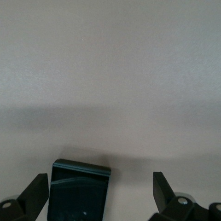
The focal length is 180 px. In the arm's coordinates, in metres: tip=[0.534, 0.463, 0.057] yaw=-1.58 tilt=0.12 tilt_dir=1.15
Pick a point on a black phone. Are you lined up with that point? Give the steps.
Black phone: pixel (80, 194)
Spot straight below the gripper: (108, 156)
Offset right in the image ≈ -0.034 m
Offset up in the image ≈ -0.043 m
Image right, in the arm's axes = (cos(yaw), sin(yaw)) = (cos(-1.58), sin(-1.58)) = (-0.009, -1.000)
Image up, in the arm's axes = (-sin(yaw), cos(yaw)) = (1.000, -0.009)
Move = offset right × image right + offset up × image up = -0.034 × (-0.009, -1.000) + (-0.043) × (1.000, -0.009) = (-0.043, 0.034) m
New position = tip + move = (0.534, 0.463) + (-0.043, 0.034) = (0.491, 0.497) m
Distance to move = √((-0.043)² + 0.034²) = 0.055 m
Lined up (within 0.02 m)? 0.055 ≥ 0.02, so no
